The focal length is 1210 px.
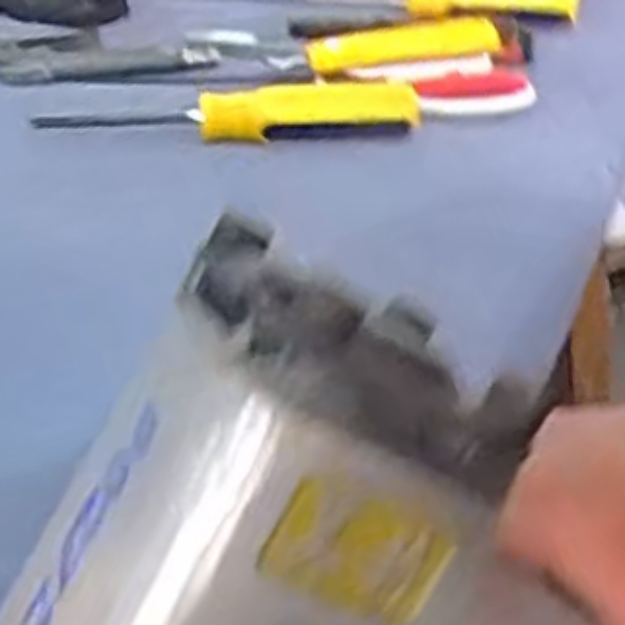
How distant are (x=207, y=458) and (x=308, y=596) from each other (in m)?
0.021

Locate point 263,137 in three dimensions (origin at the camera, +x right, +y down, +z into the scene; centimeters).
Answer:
(-2.5, -9.0, 61.4)

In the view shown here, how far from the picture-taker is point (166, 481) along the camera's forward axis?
14.5 cm

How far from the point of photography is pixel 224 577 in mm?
140

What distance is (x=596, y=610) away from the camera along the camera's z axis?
0.603ft

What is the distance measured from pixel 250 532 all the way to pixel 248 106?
485 mm

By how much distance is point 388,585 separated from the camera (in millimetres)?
149

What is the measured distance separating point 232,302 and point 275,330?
0.010 m

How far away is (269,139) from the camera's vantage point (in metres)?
0.614

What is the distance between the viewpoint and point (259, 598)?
0.142 meters

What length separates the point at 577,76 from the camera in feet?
2.389

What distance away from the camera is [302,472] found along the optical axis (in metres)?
0.140

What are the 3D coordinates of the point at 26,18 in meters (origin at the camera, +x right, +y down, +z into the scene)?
(-0.194, -0.199, 0.807)

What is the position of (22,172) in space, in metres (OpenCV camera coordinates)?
(-0.144, -0.070, 0.593)

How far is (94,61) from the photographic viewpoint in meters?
0.718
